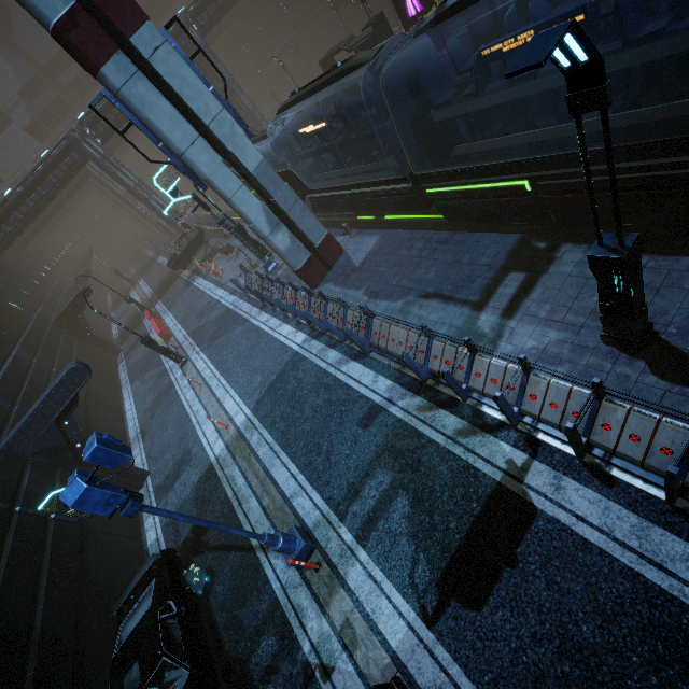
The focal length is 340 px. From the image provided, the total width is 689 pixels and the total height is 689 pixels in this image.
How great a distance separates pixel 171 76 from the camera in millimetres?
9969

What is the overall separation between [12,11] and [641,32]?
268 ft

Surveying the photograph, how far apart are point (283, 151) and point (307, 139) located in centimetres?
505

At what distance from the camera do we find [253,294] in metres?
16.8

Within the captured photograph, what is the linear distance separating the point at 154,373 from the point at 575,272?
857 inches

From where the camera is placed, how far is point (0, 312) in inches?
864

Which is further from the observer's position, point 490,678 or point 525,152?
point 525,152

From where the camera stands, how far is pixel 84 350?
25.0 m

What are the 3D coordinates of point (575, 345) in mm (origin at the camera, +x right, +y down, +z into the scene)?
(4737, 11, 7066)

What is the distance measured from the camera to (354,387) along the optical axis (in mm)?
10203

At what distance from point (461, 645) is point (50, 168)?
129 feet

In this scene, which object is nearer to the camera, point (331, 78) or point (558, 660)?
point (558, 660)

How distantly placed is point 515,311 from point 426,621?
666cm

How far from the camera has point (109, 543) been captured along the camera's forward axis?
11.3 metres

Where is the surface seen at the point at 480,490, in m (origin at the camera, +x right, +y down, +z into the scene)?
(2.63, 2.82, 6.66)

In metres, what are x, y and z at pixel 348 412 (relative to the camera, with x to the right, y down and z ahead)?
(0.11, 1.95, 9.80)

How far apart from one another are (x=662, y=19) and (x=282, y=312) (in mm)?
13176

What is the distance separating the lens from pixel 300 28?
39250 millimetres

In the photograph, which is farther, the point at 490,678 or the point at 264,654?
the point at 264,654

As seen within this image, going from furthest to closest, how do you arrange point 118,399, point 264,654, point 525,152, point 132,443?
point 118,399
point 132,443
point 525,152
point 264,654

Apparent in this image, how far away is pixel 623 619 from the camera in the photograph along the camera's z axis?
4.72 metres

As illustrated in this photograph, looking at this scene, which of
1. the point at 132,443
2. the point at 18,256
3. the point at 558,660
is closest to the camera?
the point at 558,660

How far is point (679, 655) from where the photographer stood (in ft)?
14.1
